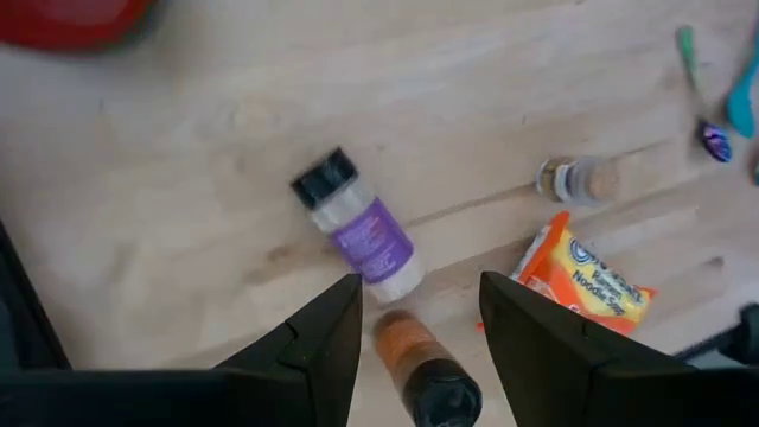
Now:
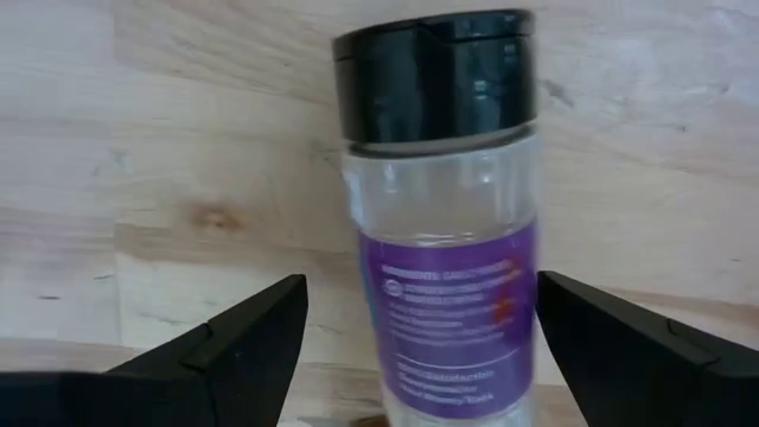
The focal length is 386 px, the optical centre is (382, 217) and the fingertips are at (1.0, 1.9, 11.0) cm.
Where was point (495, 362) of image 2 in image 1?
[388, 248]
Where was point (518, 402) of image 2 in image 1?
[411, 258]
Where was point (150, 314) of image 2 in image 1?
[269, 307]
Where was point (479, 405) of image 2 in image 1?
[393, 266]
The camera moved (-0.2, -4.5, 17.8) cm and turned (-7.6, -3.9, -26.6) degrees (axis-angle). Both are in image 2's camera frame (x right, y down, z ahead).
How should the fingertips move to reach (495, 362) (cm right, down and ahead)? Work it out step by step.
Same point in image 1: (388, 248)
Lens distortion: small
Corrected for the turn = (388, 248) rotated by (7.6, 3.9, 26.6) degrees = (411, 204)
Shift in y = 204 - 362 = -158 px
Pixels from centre = 204 - 217 = -13 px
Depth = (focal length × move down - pixels from centre × move ahead) / shift = (386 × (-4.5) - (-13) × 17.8) / (-158) = (-1737 - (-231.4)) / (-158) = -1505.6 / (-158) = 9.5 cm
Right of the camera = (x - centre x) × depth / focal length = (495 - 382) × 9.5 / 386 = 2.8 cm
Down from the camera = (y - centre y) × depth / focal length = (362 - 217) × 9.5 / 386 = 3.6 cm
From the fingertips = (right, down, depth) - fingertips = (2.8, 3.6, 9.5) - (1.0, 1.9, 11.0) = (1.8, 1.7, -1.5) cm
Between the fingers? maybe
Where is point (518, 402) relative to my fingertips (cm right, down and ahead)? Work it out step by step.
Same point in image 1: (411, 258)
Lens distortion: small
Corrected for the turn = (411, 258) rotated by (7.6, 3.9, 26.6) degrees = (427, 223)
Shift in y = 223 - 402 = -179 px
Pixels from centre = 223 - 217 = 6 px
Depth = (focal length × move down - pixels from centre × move ahead) / shift = (386 × (-4.5) - 6 × 17.8) / (-179) = (-1737 - 106.8) / (-179) = -1843.8 / (-179) = 10.3 cm
Right of the camera = (x - centre x) × depth / focal length = (518 - 382) × 10.3 / 386 = 3.6 cm
Down from the camera = (y - centre y) × depth / focal length = (402 - 217) × 10.3 / 386 = 4.9 cm
From the fingertips = (right, down, depth) - fingertips = (3.6, 4.9, 10.3) - (1.0, 1.9, 11.0) = (2.6, 3.0, -0.7) cm
Between the fingers? no
